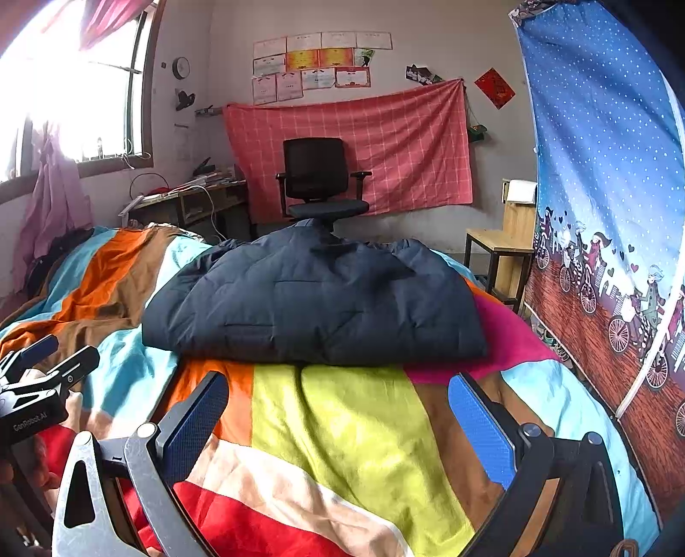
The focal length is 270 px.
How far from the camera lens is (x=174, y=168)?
139.1 centimetres

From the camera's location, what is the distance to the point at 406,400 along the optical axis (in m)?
0.30

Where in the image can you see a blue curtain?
(601, 193)

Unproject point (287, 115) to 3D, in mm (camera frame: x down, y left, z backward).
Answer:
(-1266, 414, -1725)

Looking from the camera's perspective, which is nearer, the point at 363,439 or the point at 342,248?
the point at 363,439

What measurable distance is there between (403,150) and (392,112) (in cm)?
33.0

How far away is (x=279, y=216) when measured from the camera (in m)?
1.99

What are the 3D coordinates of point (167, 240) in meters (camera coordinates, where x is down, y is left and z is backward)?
(-0.136, 0.577, -0.729)

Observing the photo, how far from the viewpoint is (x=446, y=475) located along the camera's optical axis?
205 millimetres

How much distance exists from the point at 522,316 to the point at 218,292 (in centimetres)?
135.1

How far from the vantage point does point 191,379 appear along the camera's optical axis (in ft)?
1.16

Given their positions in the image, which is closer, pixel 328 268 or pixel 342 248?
pixel 328 268

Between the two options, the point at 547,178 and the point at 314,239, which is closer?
the point at 314,239

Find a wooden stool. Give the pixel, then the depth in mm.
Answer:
[502,253], 984 mm

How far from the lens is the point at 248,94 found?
66.38 inches

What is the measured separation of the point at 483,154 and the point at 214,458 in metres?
2.48

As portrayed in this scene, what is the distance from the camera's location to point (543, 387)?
0.27 m

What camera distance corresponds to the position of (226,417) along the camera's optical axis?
0.28 metres

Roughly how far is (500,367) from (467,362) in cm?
6.1
